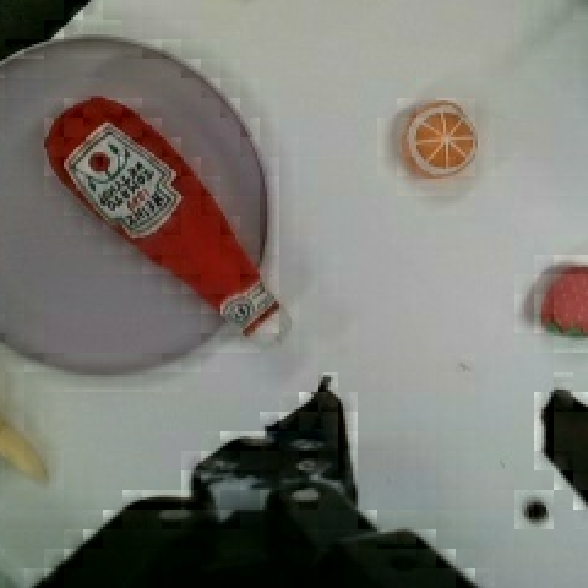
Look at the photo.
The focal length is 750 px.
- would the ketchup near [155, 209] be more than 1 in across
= yep
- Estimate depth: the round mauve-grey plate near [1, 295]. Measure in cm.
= 54.2
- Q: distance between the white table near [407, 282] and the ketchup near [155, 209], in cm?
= 19.0
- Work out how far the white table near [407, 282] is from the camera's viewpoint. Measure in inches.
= 21.9
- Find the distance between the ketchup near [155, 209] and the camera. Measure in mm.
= 504
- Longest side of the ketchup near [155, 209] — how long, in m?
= 0.205
